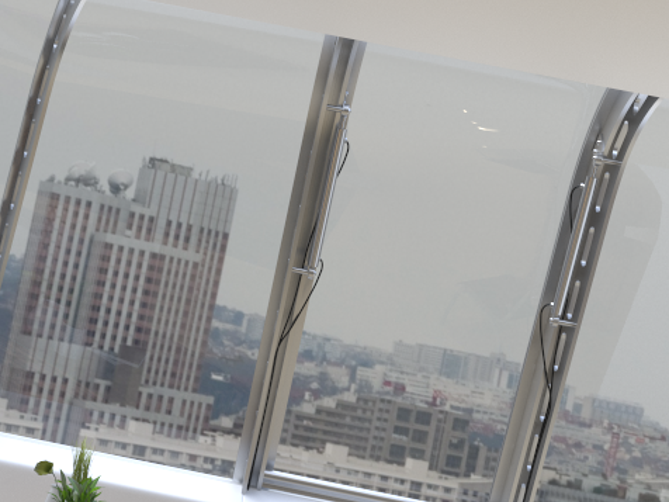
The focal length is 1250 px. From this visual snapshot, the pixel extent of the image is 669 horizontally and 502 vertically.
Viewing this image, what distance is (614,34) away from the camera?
4.97m

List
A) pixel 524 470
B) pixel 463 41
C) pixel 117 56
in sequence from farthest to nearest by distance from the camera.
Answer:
pixel 524 470 > pixel 117 56 > pixel 463 41

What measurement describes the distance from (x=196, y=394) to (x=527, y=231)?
6.74ft

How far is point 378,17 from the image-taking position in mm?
5254

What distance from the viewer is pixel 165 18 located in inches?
256

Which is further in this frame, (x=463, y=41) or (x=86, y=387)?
(x=86, y=387)

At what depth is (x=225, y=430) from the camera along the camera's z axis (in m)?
7.11

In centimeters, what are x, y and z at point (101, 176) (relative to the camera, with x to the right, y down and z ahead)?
(-128, -41, 682)

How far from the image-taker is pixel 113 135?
679 cm

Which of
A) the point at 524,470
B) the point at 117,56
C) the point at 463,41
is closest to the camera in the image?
the point at 463,41

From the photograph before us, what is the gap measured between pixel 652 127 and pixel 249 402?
261 cm

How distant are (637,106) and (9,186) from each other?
3340 millimetres

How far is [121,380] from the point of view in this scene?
7041 millimetres

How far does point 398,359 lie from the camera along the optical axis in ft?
23.2

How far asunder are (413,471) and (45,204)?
2.59 m

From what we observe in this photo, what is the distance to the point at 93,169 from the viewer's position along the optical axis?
681cm

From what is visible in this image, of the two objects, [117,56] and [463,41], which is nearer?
[463,41]

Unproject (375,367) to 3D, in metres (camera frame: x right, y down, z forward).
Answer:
(0.23, 0.66, 7.07)

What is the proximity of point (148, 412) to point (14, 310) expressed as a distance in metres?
0.97

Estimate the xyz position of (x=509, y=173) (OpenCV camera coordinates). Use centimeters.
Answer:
(93, -41, 689)

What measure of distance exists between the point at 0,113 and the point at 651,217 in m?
3.56

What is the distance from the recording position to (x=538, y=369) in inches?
274
